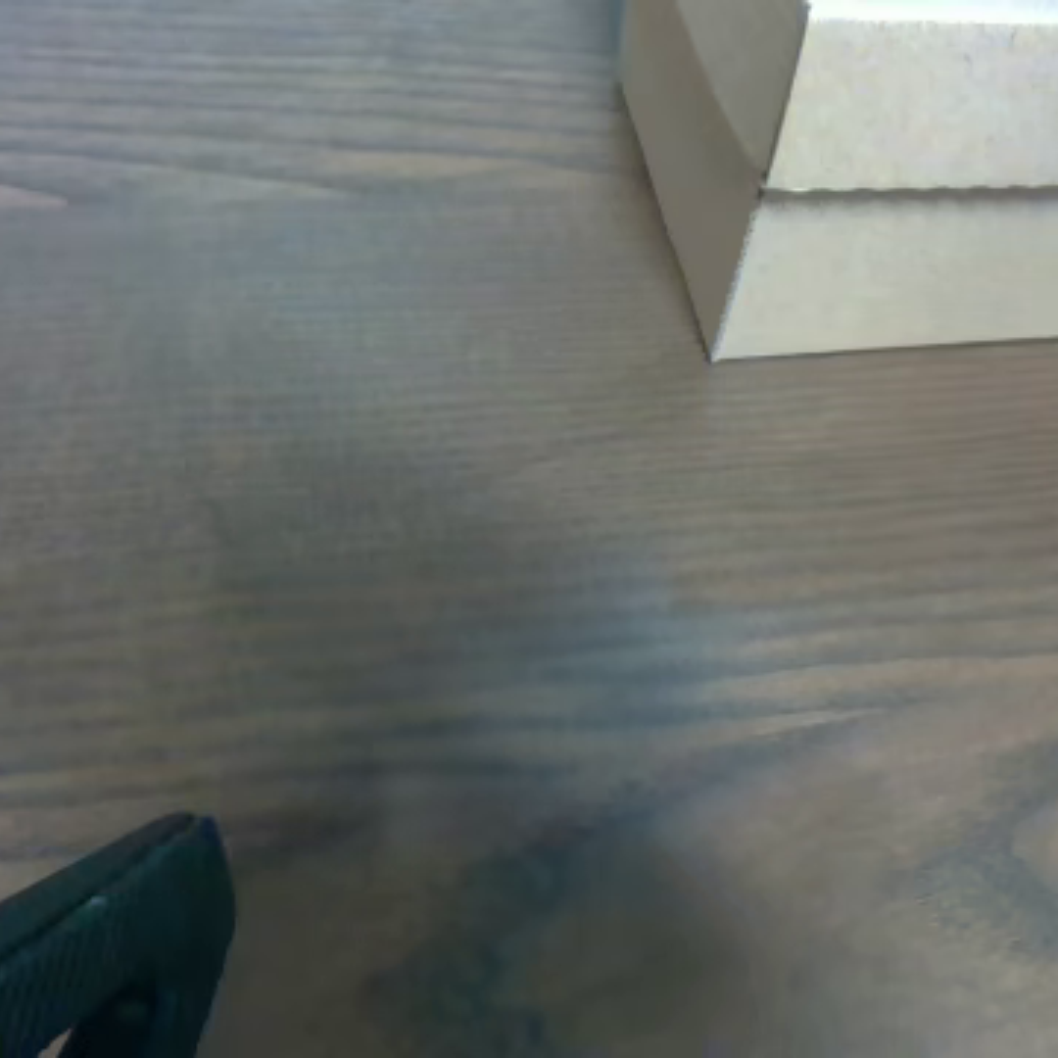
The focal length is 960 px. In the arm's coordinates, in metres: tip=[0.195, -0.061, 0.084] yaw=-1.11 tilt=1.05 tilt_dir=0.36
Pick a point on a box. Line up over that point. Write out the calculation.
Box: at (959, 171)
Where the gripper would land: (572, 998)
Gap right in the picture: about 0.074 m
Gap up in the picture: about 0.164 m
Picture right, in the arm's axes = (cos(yaw), sin(yaw)) = (cos(-1.11), sin(-1.11)) = (0.445, -0.896)
Picture up, in the arm's axes = (-sin(yaw), cos(yaw)) = (0.896, 0.445)
Move = gap right * picture right + gap up * picture up = 0.074 * (0.445, -0.896) + 0.164 * (0.896, 0.445) = (0.180, 0.007) m
New position = tip + move = (0.195, -0.061) + (0.180, 0.007) = (0.375, -0.054) m
Length of the move = sqrt(0.180^2 + 0.007^2) = 0.180 m
Lined up before moving (within 0.02 m)? 0.180 >= 0.02, so no
